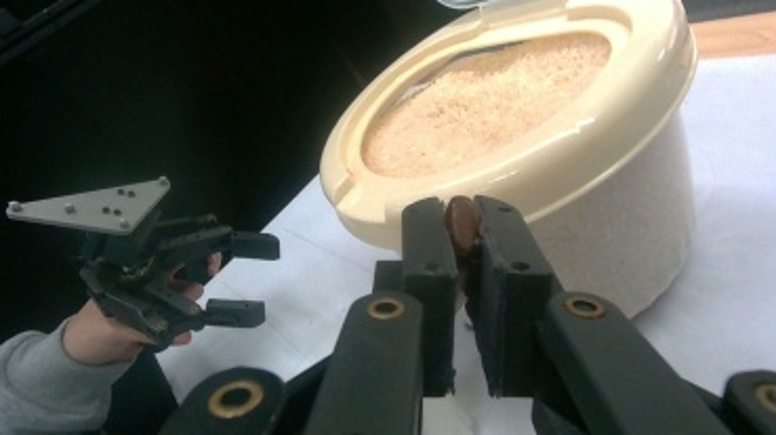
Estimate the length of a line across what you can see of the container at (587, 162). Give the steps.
Physical size ≈ 19.0 cm
Edge pixels: (382, 73), (686, 157)
Size in the image = √((686 − 382)² + (157 − 73)²) = 315 px
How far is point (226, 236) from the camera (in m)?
0.38
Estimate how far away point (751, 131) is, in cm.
31.6
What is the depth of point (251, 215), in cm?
127.8
